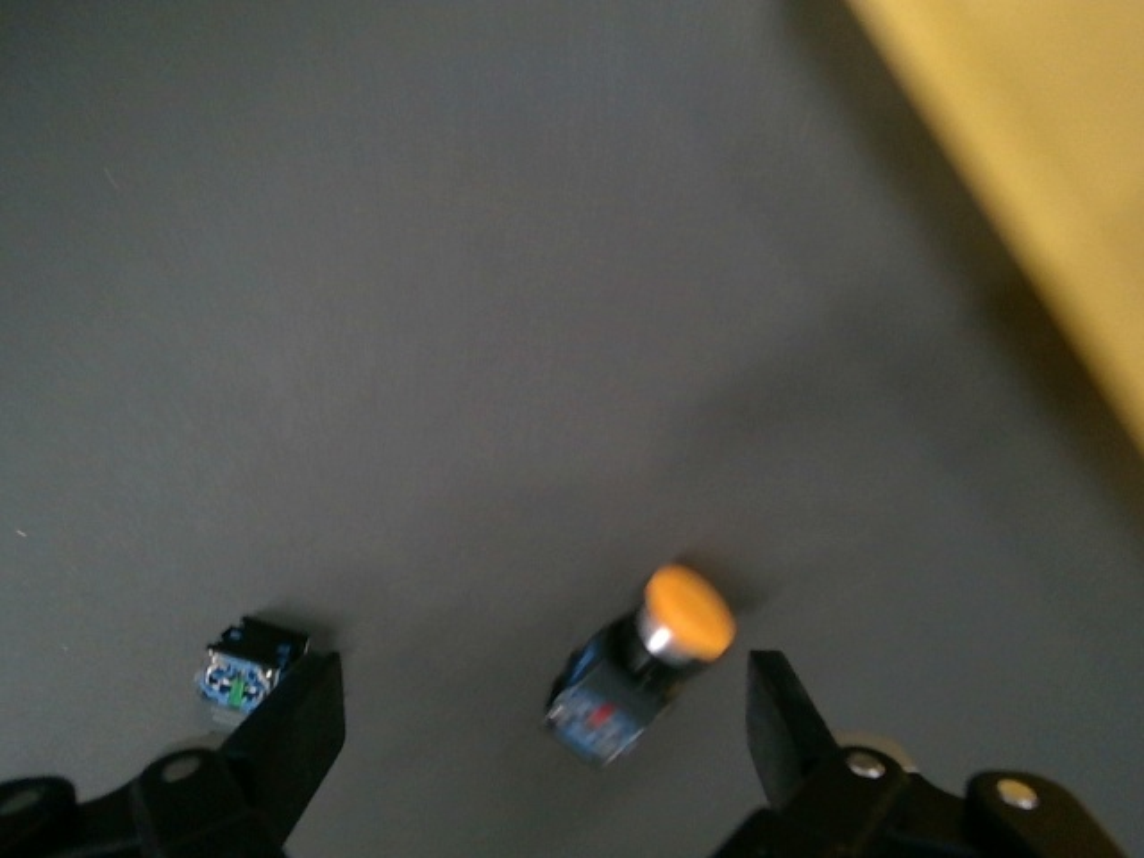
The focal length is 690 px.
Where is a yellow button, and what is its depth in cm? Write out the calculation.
Pixel: (681, 599)
Edge pixels: (660, 568), (719, 655)
Apparent size = √((719 - 660)² + (655 - 568)²) = 105 px
Actual size ≈ 3.9 cm
Depth = focal length · actual size / apparent size = 690 · 3.9 / 105 = 25.6 cm
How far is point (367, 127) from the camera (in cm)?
25.1
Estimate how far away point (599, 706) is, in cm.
27.5
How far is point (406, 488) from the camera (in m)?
0.286
